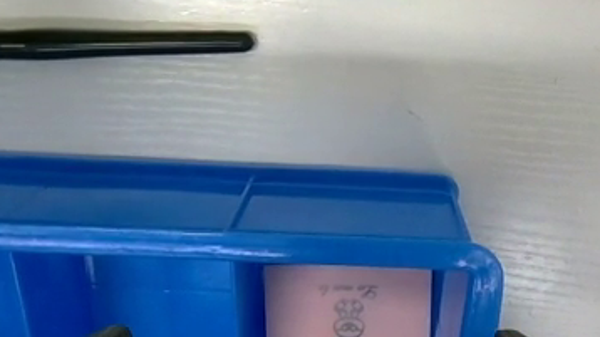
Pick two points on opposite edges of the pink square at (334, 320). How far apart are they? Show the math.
Real size ~ 7.2 cm
Endpoints: (267, 320), (429, 320)
Size in pixels = 429 - 267 = 162 px
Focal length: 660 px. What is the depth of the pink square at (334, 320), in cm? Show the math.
Depth = focal length * real size / size in pixels = 660 * 7.2 / 162 = 29.3 cm
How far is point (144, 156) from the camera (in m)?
0.285
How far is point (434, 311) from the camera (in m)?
0.290
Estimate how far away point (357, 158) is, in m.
0.280
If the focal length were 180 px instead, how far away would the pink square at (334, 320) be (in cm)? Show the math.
Depth = focal length * real size / size in pixels = 180 * 7.2 / 162 = 8.0 cm
